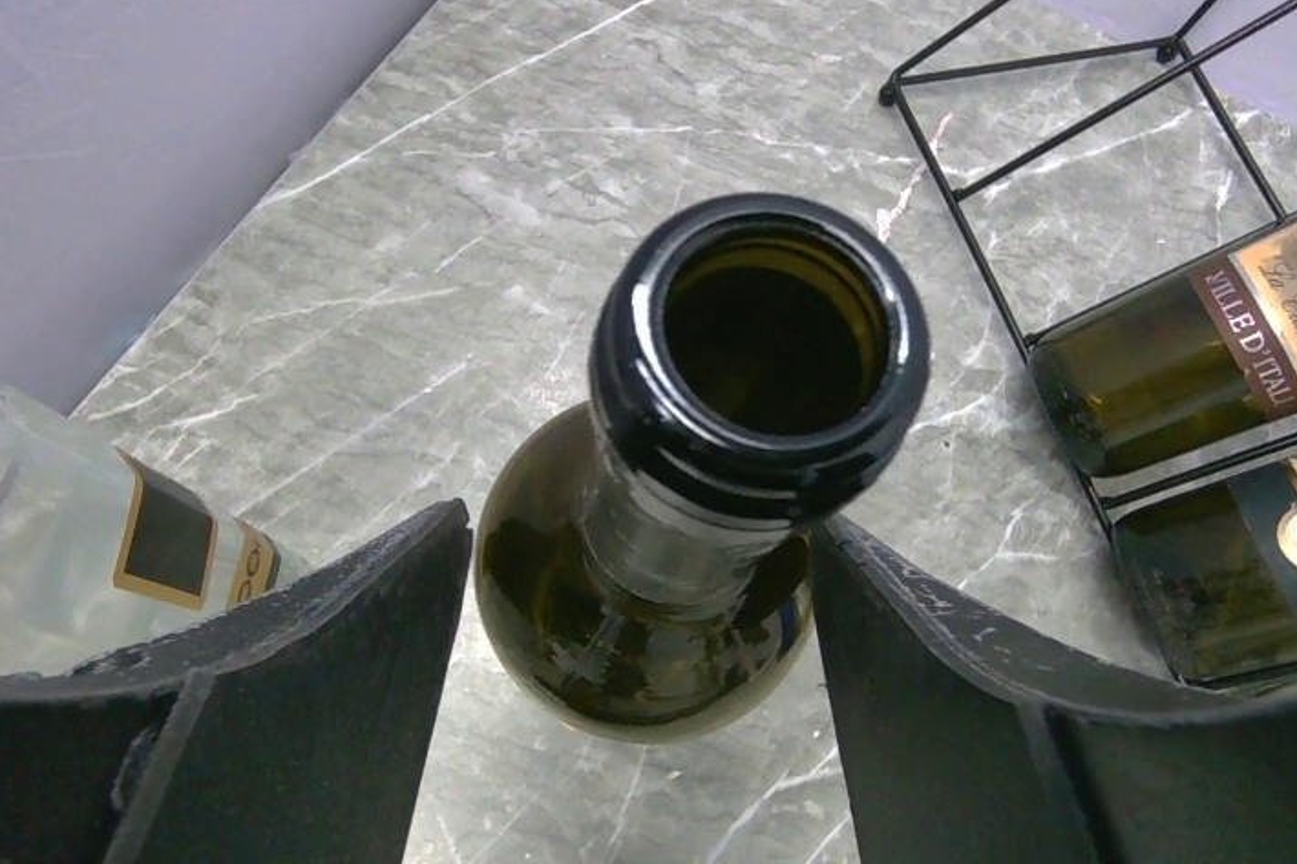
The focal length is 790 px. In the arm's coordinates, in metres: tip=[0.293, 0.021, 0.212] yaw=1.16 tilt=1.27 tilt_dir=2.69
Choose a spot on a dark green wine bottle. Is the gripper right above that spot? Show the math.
Dark green wine bottle: at (627, 627)
Where the gripper would land: (637, 523)
Error right in the picture ≈ 0.000 m
Error up in the picture ≈ -0.020 m
Picture right, in the arm's axes = (cos(yaw), sin(yaw)) = (cos(1.16), sin(1.16)) = (0.399, 0.917)
Picture up, in the arm's axes = (-sin(yaw), cos(yaw)) = (-0.917, 0.399)
Move = error right × picture right + error up × picture up = 0.000 × (0.399, 0.917) + (-0.020) × (-0.917, 0.399) = (0.018, -0.008) m
Goal = tip + move = (0.293, 0.021) + (0.018, -0.008) = (0.311, 0.013) m
Length of the move = √(0.018² + (-0.008)²) = 0.01970 m
Lined up (within 0.02 m)? 0.01970 < 0.02, so yes
